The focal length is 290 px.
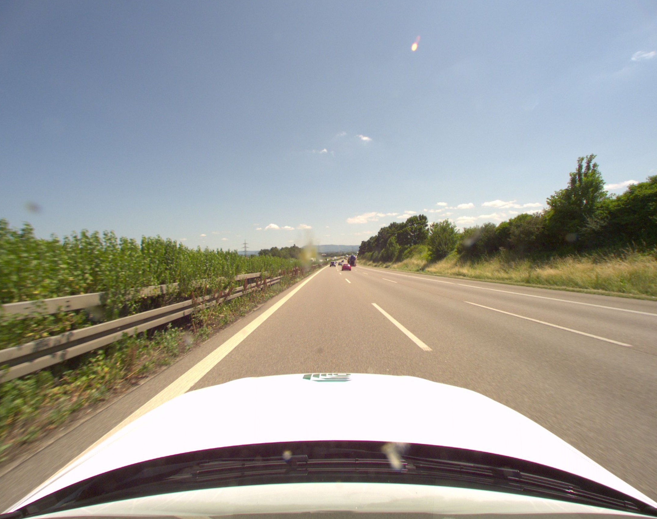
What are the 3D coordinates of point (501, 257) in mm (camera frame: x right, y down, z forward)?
(17976, -161, 30954)

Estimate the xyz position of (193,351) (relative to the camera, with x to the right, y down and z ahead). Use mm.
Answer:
(-2366, 1587, 5094)

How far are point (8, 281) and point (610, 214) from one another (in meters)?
29.4

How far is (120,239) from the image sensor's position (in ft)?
15.7

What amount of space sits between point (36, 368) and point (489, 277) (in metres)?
30.7

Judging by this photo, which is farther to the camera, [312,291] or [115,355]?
[312,291]

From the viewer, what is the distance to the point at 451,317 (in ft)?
26.9

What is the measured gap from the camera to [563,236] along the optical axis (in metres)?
25.8

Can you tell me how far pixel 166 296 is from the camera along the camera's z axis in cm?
618

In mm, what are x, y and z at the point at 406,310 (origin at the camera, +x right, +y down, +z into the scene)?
(2462, 1594, 9353)

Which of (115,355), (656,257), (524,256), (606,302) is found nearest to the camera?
(115,355)

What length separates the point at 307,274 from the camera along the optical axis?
3704cm

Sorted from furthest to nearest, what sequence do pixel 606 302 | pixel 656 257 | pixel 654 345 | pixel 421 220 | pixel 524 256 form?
pixel 421 220 → pixel 524 256 → pixel 656 257 → pixel 606 302 → pixel 654 345

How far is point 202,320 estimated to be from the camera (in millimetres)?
7036

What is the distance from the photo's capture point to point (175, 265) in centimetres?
621

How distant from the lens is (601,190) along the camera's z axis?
2225 centimetres

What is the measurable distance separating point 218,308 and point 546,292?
51.2ft

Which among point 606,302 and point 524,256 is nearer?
point 606,302

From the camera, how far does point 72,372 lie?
363cm

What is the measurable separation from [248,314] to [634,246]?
936 inches

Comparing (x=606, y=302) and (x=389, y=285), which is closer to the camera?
(x=606, y=302)

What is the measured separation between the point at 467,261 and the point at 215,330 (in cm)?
3763

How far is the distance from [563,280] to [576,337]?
16.9 meters
